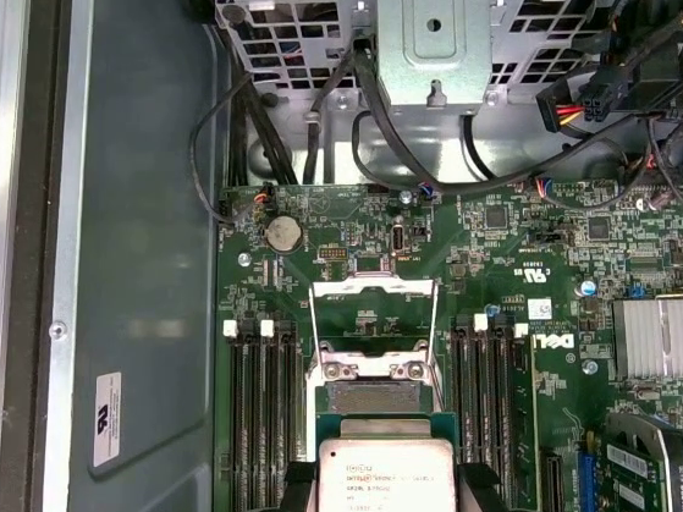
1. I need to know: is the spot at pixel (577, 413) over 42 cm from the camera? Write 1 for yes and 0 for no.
0
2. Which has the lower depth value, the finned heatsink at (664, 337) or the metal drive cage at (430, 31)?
The metal drive cage.
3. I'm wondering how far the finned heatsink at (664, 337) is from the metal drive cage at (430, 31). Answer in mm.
200 mm.
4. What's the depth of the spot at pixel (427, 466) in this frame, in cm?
14.3 cm.
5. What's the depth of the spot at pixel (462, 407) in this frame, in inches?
10.3 in.
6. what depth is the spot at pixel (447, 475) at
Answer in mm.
142 mm.
